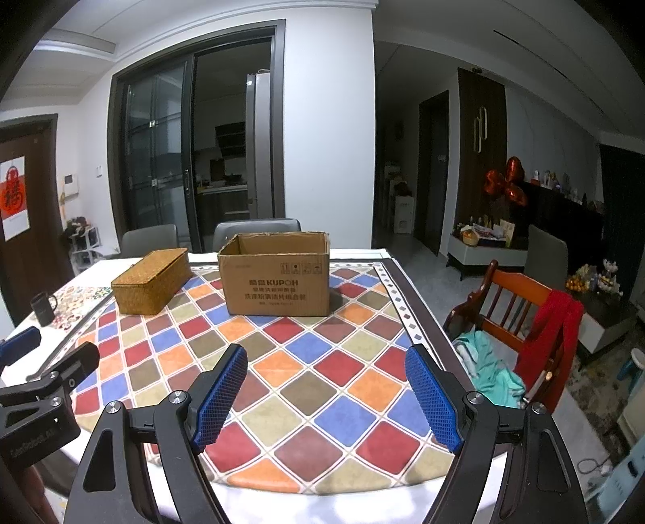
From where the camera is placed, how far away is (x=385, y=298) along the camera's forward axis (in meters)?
0.612

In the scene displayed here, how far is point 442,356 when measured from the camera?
1.360ft

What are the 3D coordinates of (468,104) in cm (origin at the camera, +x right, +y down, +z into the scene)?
(148.3, -180.5, 180.6)

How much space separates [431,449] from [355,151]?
1588 mm

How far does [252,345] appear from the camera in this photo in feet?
1.493

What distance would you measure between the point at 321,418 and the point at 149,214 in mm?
2130

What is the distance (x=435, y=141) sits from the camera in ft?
9.069

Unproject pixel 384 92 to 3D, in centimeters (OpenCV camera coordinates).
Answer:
(96.0, -303.9, 318.6)

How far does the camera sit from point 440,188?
9.025ft

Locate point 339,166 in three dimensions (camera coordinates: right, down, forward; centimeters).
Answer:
(8.5, -71.4, 149.1)

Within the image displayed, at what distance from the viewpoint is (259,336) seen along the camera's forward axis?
0.479 m

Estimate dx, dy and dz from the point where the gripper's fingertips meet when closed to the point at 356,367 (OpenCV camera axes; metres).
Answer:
(0.050, 0.118, 0.276)

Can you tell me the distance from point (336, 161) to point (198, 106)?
10.340ft

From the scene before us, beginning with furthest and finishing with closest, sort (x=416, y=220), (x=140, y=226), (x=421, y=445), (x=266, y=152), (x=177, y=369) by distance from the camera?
(x=416, y=220), (x=140, y=226), (x=266, y=152), (x=177, y=369), (x=421, y=445)

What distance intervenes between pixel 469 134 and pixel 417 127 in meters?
1.263

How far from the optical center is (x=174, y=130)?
138.2 cm

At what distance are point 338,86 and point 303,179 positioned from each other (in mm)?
689

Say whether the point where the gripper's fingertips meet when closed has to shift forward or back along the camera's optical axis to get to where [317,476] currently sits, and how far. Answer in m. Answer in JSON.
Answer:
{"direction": "forward", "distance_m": 0.100}

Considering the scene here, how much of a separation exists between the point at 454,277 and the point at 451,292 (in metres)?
0.349

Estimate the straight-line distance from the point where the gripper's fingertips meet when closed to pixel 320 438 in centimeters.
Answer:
23.4

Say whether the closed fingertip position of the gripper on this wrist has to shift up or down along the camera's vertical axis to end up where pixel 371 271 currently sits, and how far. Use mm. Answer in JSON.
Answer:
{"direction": "up", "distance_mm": 55}

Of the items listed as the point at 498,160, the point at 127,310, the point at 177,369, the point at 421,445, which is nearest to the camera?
the point at 421,445

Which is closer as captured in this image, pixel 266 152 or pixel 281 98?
pixel 281 98

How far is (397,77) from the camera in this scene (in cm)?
259.8

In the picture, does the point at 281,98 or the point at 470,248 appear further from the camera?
the point at 470,248

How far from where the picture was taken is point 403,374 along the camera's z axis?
38.6 cm

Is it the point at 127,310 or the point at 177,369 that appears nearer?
the point at 177,369
